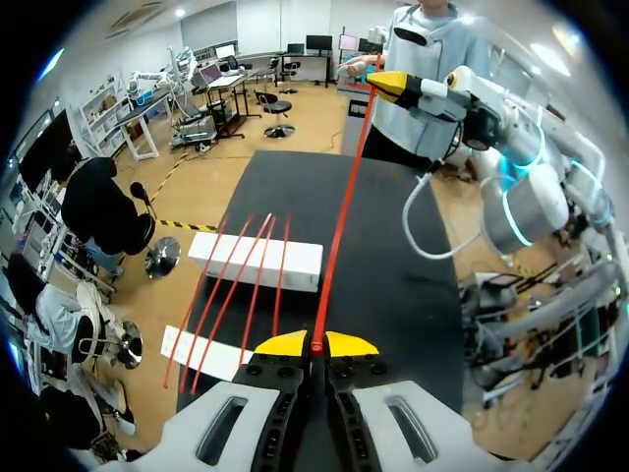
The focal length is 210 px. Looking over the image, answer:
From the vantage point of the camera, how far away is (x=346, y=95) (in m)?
1.301

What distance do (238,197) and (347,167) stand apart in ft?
1.278

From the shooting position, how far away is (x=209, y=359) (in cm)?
27.6

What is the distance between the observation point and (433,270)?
509mm

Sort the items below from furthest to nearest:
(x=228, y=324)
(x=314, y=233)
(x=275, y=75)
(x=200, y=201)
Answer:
1. (x=275, y=75)
2. (x=200, y=201)
3. (x=314, y=233)
4. (x=228, y=324)

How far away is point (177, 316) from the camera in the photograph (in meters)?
1.113

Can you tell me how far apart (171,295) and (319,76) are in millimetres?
4652

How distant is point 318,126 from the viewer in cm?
236.7

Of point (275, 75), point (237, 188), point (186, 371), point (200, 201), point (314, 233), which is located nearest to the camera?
point (186, 371)

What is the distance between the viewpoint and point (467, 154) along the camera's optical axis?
1803 millimetres

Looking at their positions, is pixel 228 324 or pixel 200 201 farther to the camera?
pixel 200 201

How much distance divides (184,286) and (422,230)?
57.54 inches

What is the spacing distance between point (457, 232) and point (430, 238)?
4.597 ft

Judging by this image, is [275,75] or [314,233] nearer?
[314,233]

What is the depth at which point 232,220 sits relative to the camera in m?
0.562

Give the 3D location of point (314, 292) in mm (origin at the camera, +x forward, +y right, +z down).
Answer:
(468, -10, 113)

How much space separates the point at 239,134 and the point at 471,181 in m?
2.958

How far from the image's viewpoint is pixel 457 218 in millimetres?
1693

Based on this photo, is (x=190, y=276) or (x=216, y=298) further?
(x=190, y=276)

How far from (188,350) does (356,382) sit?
13.83 inches

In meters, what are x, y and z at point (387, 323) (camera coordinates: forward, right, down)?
(0.435, 0.157, 0.183)

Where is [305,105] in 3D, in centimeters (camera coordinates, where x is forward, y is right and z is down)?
(274.4, -22.0, -214.9)

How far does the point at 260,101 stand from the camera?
1.734 meters
